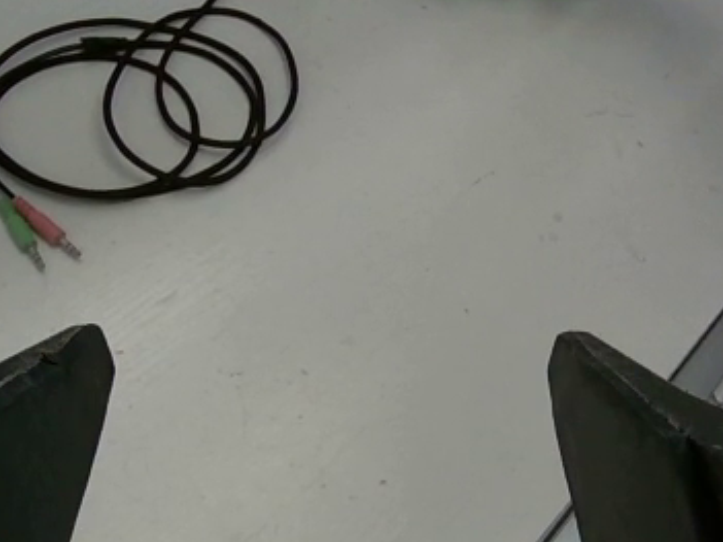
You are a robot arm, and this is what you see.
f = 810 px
The actual distance between the surface at (647,520) and the surface at (435,454) is close to 29.4 cm.
Between the surface at (215,56) and the surface at (647,520), the nearer to the camera turns out to be the surface at (647,520).
The surface at (124,27) appears at a camera distance of 50.3 cm.
Between the surface at (699,145) and the surface at (435,454), the nearer to the camera turns out to be the surface at (435,454).
Seen from the camera, the surface at (128,339) lies at a depth of 39.0 cm.
